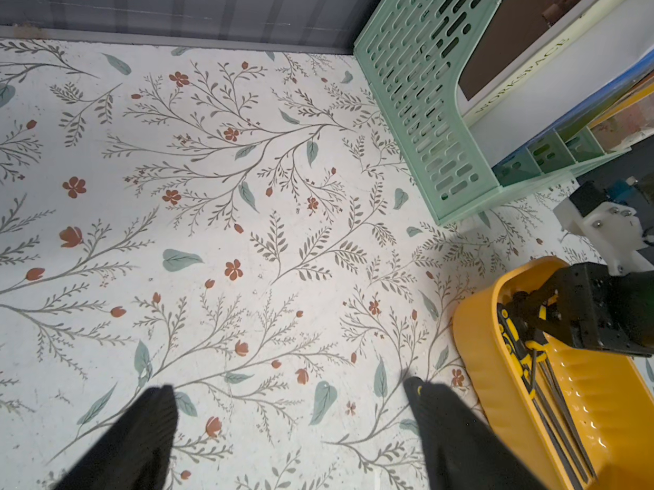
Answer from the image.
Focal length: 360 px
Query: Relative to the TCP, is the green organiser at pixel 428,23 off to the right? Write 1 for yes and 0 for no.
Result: 1
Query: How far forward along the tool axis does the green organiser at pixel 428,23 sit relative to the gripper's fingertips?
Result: 351 millimeters
